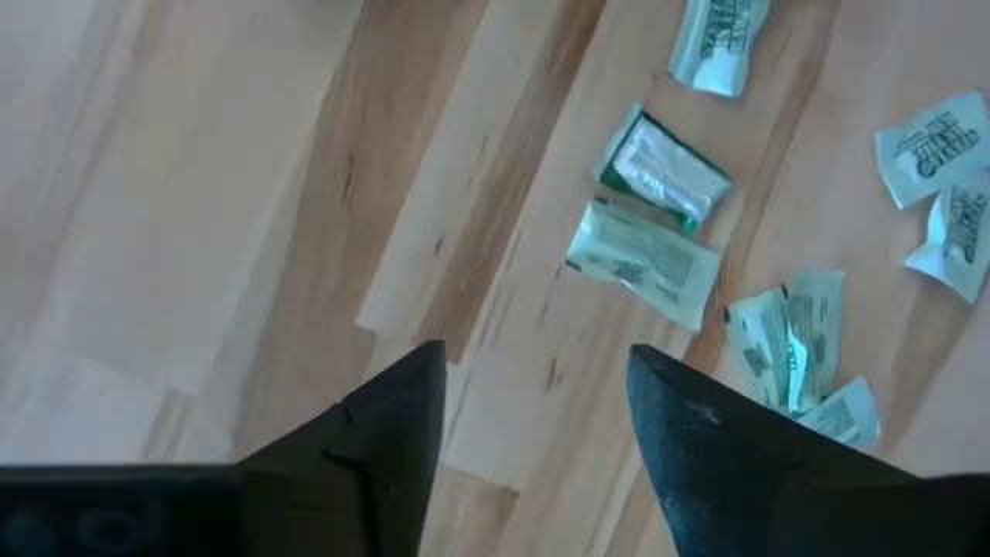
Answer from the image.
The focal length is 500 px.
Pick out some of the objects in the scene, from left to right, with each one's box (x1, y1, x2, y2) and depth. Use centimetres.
1. green white candy packet: [566, 198, 721, 331]; 21.2 cm
2. green white candy packet: [594, 104, 732, 234]; 20.9 cm
3. green white candy packet: [668, 0, 770, 97]; 21.4 cm
4. green white candy packet: [724, 271, 845, 416]; 21.9 cm
5. green white candy packet: [876, 88, 990, 209]; 22.8 cm

